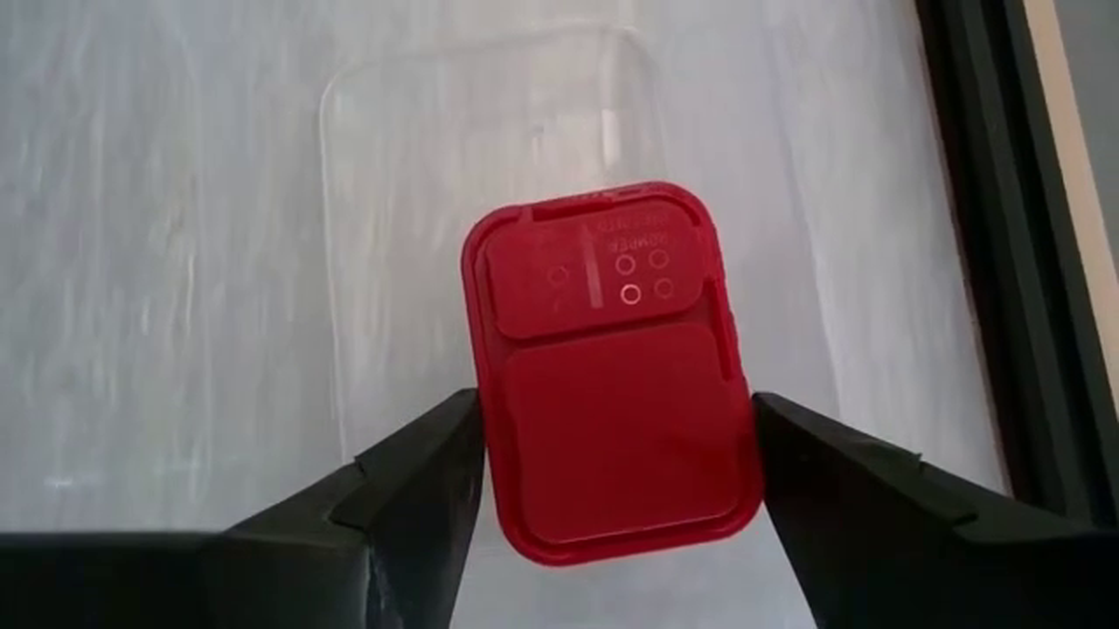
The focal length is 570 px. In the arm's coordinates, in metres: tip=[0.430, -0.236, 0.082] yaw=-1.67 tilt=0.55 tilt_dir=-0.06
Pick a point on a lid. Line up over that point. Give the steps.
Lid: at (619, 420)
Going straight down, the gripper lands at: (622, 414)
Offset right in the image ≈ -0.001 m
Offset up in the image ≈ -0.001 m
Image right, in the arm's axes = (cos(yaw), sin(yaw)) = (cos(-1.67), sin(-1.67)) = (-0.099, -0.995)
Image up, in the arm's axes = (-sin(yaw), cos(yaw)) = (0.995, -0.099)
Move = offset right * image right + offset up * image up = -0.001 * (-0.099, -0.995) + (-0.001) * (0.995, -0.099) = (-0.001, 0.001) m
New position = tip + move = (0.430, -0.236) + (-0.001, 0.001) = (0.429, -0.235) m
Distance to move = sqrt((-0.001)^2 + 0.001^2) = 0.001 m
Already lined up (within 0.02 m)? 0.001 < 0.02, so yes
